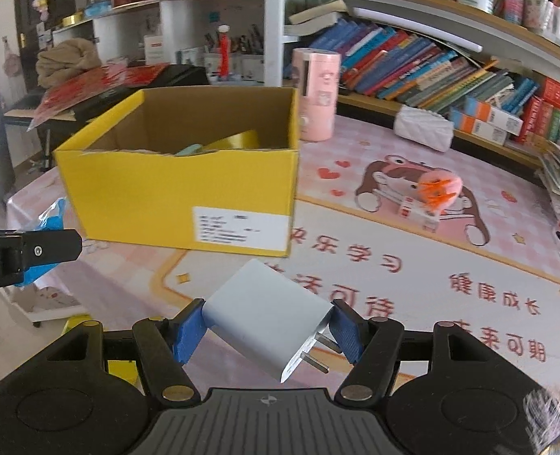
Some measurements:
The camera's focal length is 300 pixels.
please estimate depth for the spot at x=372, y=110
(in cm) Number only. Answer: 64.4
Measure how far the spot at x=482, y=327 and the spot at x=65, y=74 are from each other. (in cm) Number only. Answer: 134.1
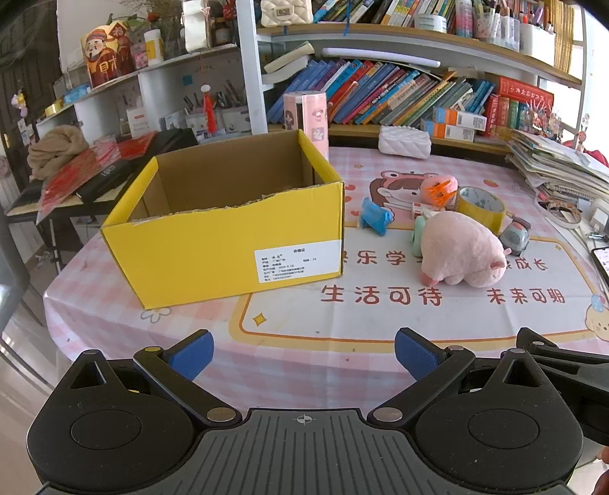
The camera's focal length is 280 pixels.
please estimate depth for the spot at x=424, y=305
(in cm) Number only. Answer: 28.1
Measure how far the spot at x=339, y=275 and the spot at x=506, y=69 are from each other. (in cm) Number only. Answer: 94.5
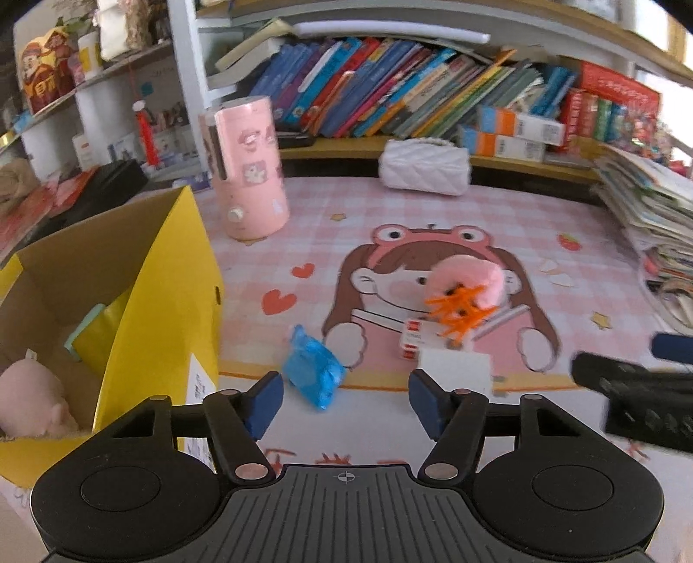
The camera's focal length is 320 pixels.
please estimate depth for the spot at x=355, y=255
(in cm) Number only. Answer: 33.6
Measure how far the spot at x=296, y=135 and the spot at x=162, y=454 are from each other. (in cm) Number only. Answer: 55.1
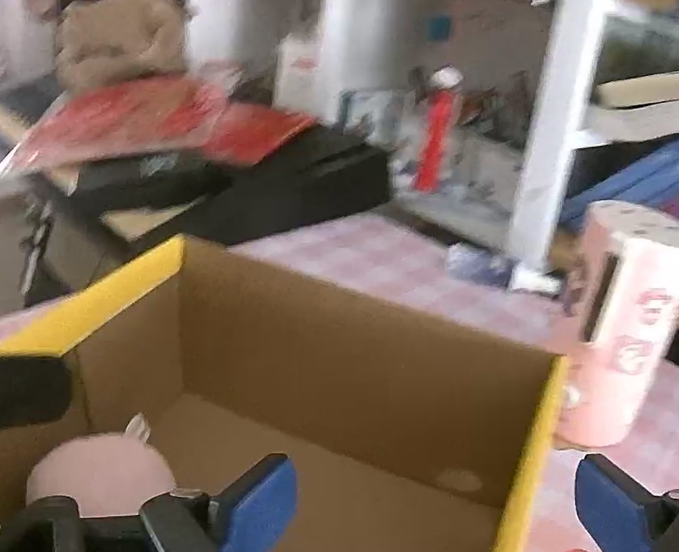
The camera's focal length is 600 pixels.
please estimate depth for the spot at x=137, y=433
(in cm) Number only. Answer: 30.3
Measure how far the spot at x=117, y=365 and the spot at x=137, y=433 are from each other. (in cm) Number only. Answer: 4.5
